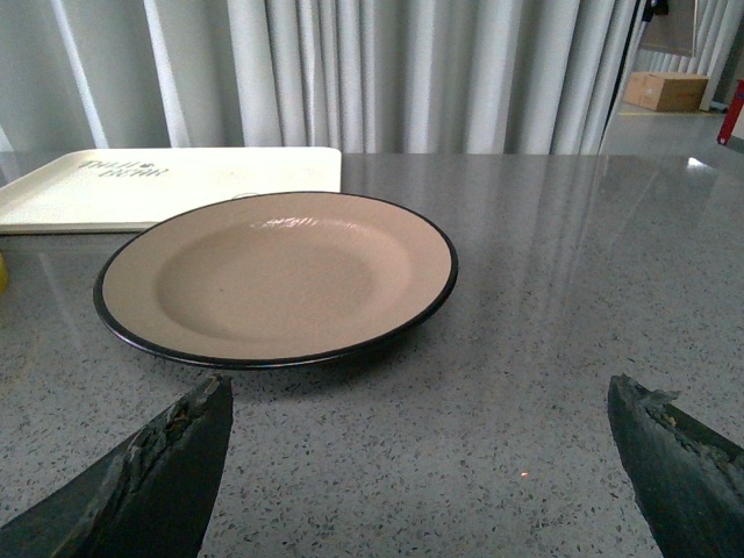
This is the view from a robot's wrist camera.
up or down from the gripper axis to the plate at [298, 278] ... Down.
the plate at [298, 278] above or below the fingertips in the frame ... Above.
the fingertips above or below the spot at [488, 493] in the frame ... Above.
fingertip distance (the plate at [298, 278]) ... 0.249 metres.
